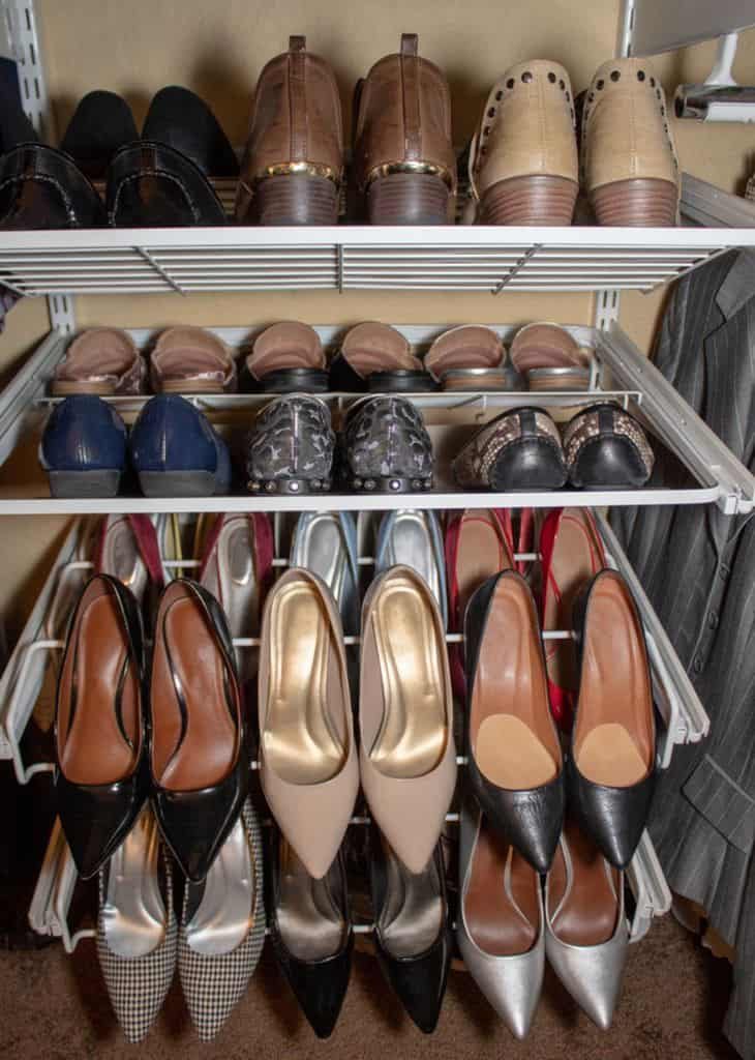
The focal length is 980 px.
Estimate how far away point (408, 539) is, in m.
0.923
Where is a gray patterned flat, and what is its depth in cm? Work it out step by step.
Position in the image: (387, 446)
Endpoints: (367, 398), (403, 492)
Apparent size = √((403 - 367)² + (492 - 398)²) = 101 px
Real size ≈ 7.8 cm
Depth = focal length · real size / apparent size = 980 · 7.8 / 101 = 75.7 cm
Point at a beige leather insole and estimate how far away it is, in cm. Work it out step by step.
Position in the image: (614, 693)
Endpoints: (610, 578), (616, 786)
Apparent size = √((616 - 610)² + (786 - 578)²) = 208 px
Real size ≈ 17.8 cm
Depth = focal length · real size / apparent size = 980 · 17.8 / 208 = 83.9 cm
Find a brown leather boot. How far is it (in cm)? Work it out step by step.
Position in the image: (404, 141)
Endpoints: (402, 35), (409, 224)
Apparent size = √((409 - 402)² + (224 - 35)²) = 189 px
Real size ≈ 13.8 cm
Depth = focal length · real size / apparent size = 980 · 13.8 / 189 = 71.6 cm
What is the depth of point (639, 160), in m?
0.702
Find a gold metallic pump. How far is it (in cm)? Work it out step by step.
Position in the image: (305, 719)
Endpoints: (295, 567), (315, 877)
Apparent size = √((315 - 295)² + (877 - 567)²) = 311 px
Real size ≈ 26.1 cm
Depth = focal length · real size / apparent size = 980 · 26.1 / 311 = 82.2 cm
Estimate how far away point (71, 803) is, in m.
0.765
